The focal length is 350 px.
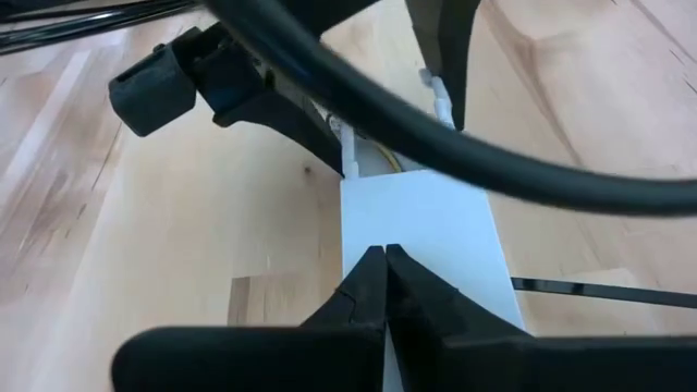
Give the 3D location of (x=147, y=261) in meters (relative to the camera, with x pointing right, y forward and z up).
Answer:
(-0.089, 0.153, -0.028)

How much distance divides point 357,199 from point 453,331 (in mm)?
62

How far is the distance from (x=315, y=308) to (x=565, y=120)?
5.17 inches

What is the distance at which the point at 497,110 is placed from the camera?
0.524ft

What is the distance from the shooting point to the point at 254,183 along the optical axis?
0.163m

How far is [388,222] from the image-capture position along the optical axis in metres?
0.110

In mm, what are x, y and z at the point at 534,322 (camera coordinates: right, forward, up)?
(61, 116, -42)

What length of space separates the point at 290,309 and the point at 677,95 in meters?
0.183

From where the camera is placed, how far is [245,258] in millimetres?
146

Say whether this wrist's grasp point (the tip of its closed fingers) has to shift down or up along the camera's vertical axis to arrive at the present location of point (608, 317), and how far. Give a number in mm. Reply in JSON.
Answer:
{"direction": "down", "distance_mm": 20}

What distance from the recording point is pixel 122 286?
149 millimetres

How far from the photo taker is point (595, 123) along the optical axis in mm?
148

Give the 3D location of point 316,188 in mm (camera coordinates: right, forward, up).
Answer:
(-15, 157, 4)

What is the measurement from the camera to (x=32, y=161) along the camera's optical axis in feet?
0.637

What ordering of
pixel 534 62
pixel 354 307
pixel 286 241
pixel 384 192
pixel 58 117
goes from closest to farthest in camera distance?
pixel 354 307 → pixel 384 192 → pixel 286 241 → pixel 534 62 → pixel 58 117

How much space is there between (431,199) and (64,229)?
17.4 cm

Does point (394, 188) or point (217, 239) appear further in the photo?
point (217, 239)

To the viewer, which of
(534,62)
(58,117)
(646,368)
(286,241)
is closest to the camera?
(646,368)

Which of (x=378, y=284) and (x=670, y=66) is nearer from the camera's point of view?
(x=378, y=284)

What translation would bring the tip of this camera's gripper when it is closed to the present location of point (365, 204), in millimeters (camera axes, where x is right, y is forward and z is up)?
(-6, 5, 16)

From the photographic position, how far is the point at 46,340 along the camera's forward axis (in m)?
0.144

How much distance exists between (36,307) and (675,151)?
272 mm

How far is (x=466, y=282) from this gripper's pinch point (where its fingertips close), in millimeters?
25

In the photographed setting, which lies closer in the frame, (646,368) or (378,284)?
(646,368)

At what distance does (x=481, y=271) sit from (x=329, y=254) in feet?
0.205

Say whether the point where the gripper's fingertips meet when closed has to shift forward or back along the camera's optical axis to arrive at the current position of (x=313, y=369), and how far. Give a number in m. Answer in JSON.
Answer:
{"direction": "back", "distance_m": 0.073}

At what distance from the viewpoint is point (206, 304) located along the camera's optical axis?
0.140m
